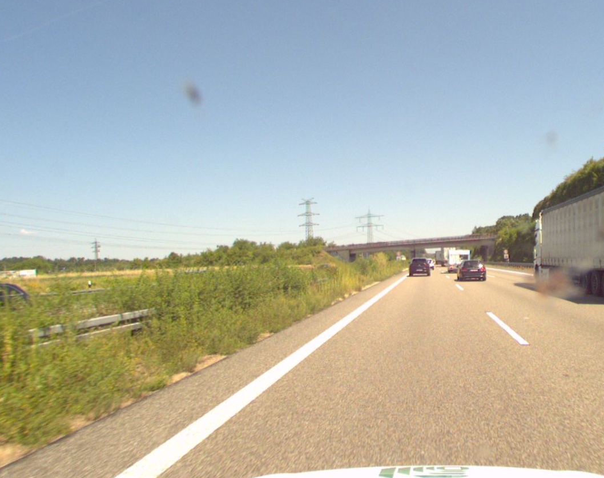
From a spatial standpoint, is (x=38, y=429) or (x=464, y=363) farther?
(x=464, y=363)

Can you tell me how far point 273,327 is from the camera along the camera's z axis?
1255 cm

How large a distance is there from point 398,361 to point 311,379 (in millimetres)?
1612

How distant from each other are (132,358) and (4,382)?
252cm

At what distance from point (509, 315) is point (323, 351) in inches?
257

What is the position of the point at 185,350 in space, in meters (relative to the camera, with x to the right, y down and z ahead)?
(-1.67, 1.72, 9.06)

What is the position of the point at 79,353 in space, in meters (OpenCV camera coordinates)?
(-2.35, 1.27, 6.77)

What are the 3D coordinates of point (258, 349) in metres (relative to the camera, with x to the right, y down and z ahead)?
(-0.63, 1.88, 9.86)

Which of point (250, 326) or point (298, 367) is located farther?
point (250, 326)

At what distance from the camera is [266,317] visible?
13132 millimetres

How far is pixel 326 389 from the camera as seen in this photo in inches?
258

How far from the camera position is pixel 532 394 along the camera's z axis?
566 cm

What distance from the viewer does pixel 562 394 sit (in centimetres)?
553

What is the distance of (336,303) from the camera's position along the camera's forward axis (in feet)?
65.3

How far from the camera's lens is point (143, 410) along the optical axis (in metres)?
6.09

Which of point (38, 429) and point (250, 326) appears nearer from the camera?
point (38, 429)

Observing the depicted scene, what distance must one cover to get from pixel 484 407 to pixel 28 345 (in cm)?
452

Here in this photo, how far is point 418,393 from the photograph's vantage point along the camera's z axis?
6090 millimetres

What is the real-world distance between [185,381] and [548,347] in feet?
18.3

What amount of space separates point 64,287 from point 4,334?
1.61m

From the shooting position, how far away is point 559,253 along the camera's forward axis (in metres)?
24.6

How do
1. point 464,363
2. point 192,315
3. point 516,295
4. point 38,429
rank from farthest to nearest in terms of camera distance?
point 516,295 > point 192,315 > point 464,363 > point 38,429

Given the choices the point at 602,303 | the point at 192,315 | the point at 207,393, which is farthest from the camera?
the point at 602,303
